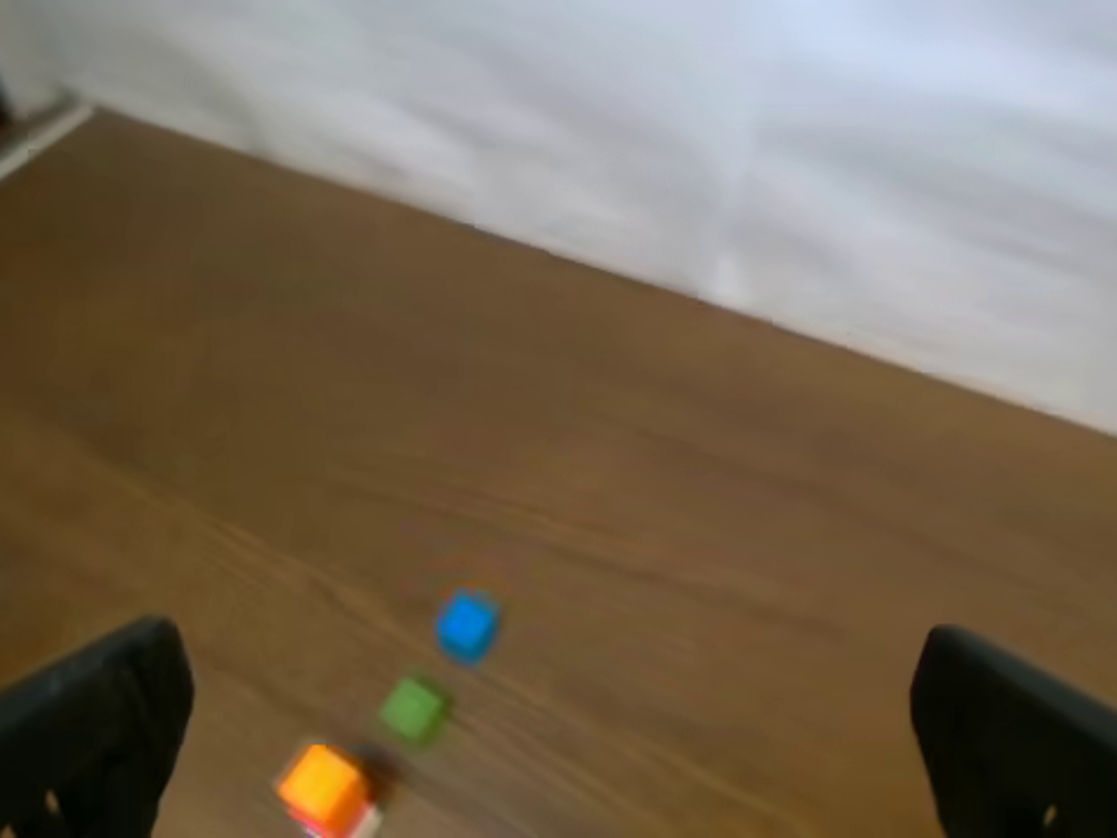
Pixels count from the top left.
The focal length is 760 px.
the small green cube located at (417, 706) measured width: 32 mm
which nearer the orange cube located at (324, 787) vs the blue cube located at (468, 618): the orange cube
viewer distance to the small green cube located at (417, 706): 412 mm
